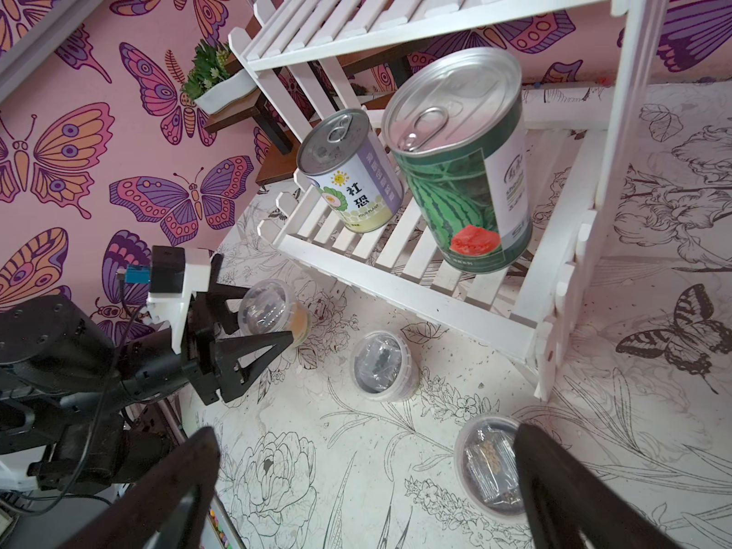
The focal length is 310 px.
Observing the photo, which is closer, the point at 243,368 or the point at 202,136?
the point at 243,368

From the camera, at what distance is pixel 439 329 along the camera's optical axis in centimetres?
37.7

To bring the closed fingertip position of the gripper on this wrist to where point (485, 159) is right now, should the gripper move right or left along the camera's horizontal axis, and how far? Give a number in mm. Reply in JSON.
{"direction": "right", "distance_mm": 59}

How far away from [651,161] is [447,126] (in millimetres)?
340

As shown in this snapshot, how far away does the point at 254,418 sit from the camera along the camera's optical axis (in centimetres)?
44.8

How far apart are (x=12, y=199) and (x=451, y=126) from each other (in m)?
0.723

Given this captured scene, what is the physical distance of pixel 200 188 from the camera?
2.337 ft

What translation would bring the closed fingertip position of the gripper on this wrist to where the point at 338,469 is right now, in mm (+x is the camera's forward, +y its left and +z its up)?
(264, 33, -160)

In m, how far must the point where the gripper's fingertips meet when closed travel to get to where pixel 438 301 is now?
0.152

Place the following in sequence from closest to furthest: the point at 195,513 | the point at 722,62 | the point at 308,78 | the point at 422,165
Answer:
the point at 195,513
the point at 422,165
the point at 308,78
the point at 722,62

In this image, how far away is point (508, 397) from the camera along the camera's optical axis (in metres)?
0.311

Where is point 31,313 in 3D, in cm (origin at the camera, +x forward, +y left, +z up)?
(23.7, 25.5, -2.8)

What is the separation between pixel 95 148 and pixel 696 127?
0.896 m

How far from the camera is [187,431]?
499 mm

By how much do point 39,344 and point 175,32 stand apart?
635 mm

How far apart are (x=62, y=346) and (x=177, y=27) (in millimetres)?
640

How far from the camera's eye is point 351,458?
0.358 meters

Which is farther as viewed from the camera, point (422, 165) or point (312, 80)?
point (312, 80)

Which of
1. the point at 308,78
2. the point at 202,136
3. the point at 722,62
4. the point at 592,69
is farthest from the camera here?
the point at 202,136

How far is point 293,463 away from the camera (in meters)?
0.388

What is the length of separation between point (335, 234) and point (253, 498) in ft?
1.069

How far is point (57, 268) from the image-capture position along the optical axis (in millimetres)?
578

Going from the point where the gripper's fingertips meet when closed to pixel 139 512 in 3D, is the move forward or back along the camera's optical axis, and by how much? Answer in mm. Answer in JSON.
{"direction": "back", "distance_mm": 28}

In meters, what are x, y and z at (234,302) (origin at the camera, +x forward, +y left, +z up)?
(0.372, 0.157, -0.031)

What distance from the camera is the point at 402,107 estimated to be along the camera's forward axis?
18.3cm

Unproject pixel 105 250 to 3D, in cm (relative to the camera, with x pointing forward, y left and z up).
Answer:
(62.0, 52.0, 4.5)

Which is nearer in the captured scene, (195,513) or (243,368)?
(195,513)
